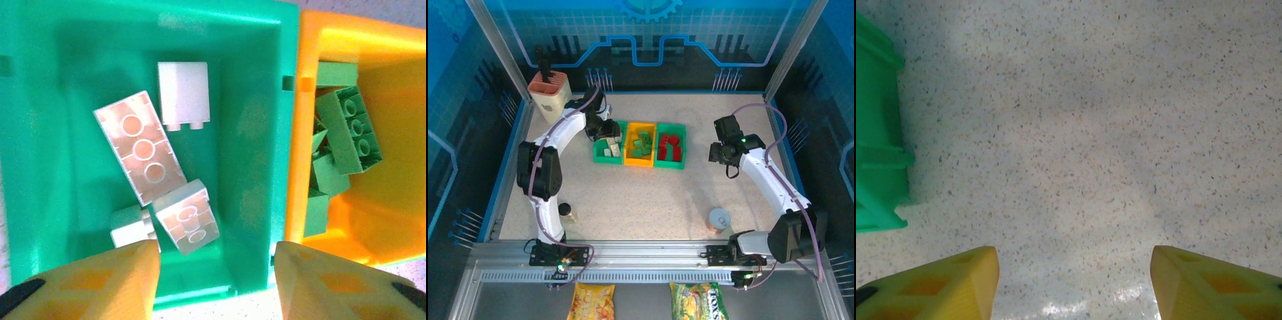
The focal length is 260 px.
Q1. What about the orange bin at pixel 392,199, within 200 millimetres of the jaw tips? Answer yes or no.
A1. Yes.

